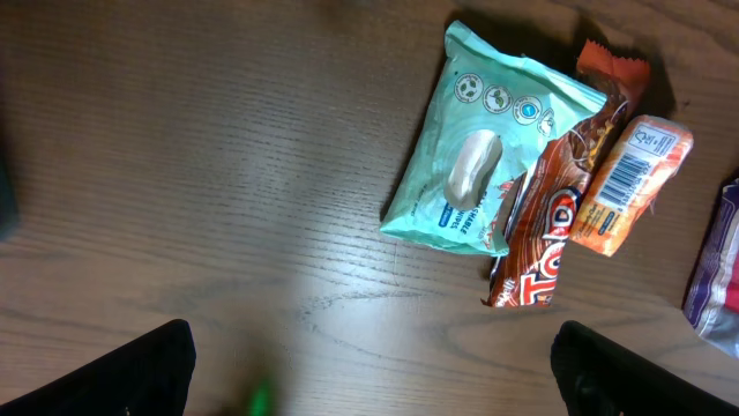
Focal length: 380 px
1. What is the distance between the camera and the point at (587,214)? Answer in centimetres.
Around 21.6 centimetres
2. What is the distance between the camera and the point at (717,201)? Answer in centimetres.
Around 25.1 centimetres
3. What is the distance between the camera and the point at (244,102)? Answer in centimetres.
Around 21.1 centimetres
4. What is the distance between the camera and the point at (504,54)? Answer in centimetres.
Around 18.0 centimetres
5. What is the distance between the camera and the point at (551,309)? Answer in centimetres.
Around 29.3 centimetres
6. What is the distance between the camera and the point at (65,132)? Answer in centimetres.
Around 21.6 centimetres
